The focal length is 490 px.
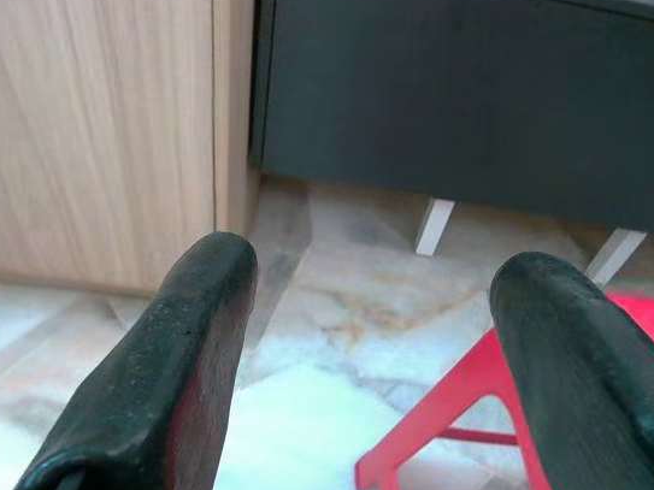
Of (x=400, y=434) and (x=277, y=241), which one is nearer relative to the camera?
(x=400, y=434)

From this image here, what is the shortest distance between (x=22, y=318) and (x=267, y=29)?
580 millimetres

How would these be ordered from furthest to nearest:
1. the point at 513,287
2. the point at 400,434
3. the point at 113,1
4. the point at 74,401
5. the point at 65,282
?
the point at 65,282, the point at 400,434, the point at 113,1, the point at 513,287, the point at 74,401

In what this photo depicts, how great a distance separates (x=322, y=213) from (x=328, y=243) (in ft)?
0.317

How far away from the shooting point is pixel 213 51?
0.479m

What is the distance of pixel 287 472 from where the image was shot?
2.167ft

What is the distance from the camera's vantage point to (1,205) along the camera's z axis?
0.628 meters

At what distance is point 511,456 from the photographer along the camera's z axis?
72.1 centimetres

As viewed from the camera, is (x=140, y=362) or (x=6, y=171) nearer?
(x=140, y=362)

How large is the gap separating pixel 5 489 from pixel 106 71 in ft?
1.694

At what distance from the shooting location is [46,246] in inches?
26.72

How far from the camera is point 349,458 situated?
2.257 ft

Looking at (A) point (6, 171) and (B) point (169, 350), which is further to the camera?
(A) point (6, 171)

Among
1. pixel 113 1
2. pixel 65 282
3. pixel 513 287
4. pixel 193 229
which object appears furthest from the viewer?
pixel 65 282

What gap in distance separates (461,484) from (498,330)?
68.0cm

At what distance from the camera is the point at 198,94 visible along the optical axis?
0.512 m

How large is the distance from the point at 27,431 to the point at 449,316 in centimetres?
69.4

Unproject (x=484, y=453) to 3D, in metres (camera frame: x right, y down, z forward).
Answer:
(0.237, 0.313, 0.718)

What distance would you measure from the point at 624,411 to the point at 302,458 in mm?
682

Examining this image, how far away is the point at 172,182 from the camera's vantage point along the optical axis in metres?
0.592

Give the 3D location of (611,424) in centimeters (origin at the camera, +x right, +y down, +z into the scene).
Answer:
(3.7, 2.3, 6.2)

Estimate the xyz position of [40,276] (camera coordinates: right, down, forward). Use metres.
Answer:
(-0.424, 0.046, 0.726)

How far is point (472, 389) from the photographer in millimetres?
410
